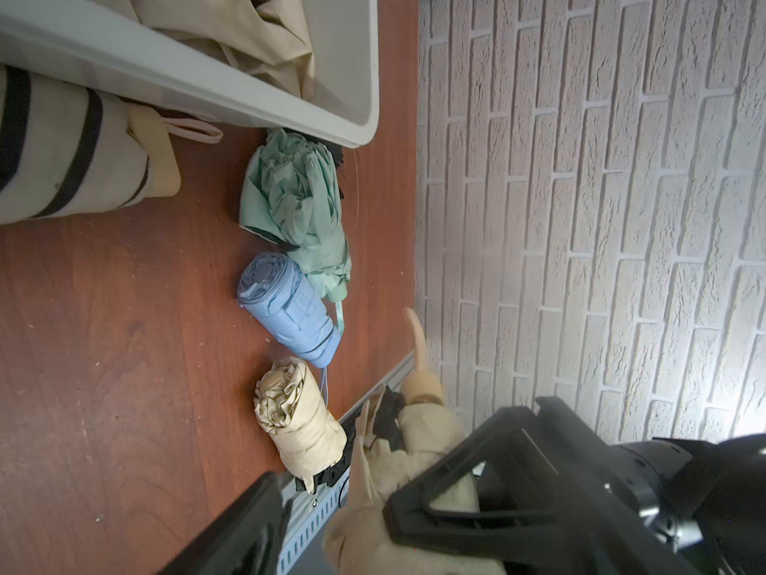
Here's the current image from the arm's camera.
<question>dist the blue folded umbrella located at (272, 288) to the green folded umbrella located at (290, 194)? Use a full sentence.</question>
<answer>The distance separating the blue folded umbrella located at (272, 288) and the green folded umbrella located at (290, 194) is roughly 8.2 cm.</answer>
